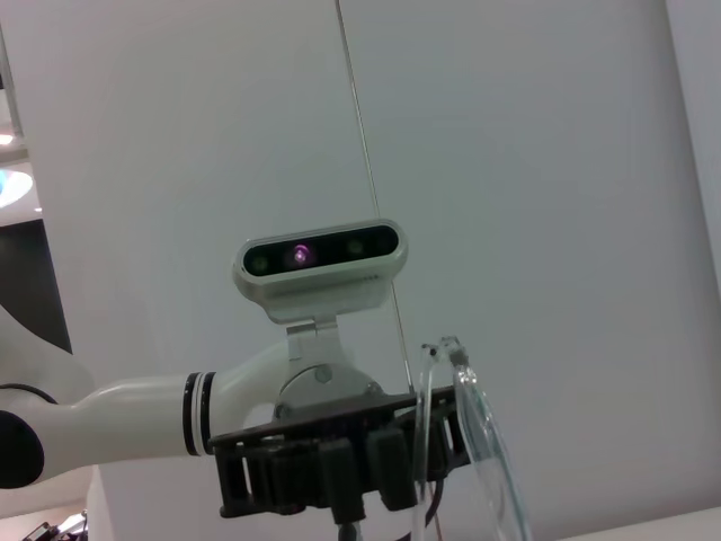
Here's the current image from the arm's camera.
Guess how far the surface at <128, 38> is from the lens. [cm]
It's roughly 80.6 cm from the lens.
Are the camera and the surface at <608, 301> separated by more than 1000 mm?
No
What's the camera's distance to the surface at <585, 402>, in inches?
It's 31.2 in away.
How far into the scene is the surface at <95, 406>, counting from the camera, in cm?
Maybe 47.1 cm.
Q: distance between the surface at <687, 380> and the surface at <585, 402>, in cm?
That's roughly 11.7 cm.
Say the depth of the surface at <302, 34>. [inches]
31.3 in or so.
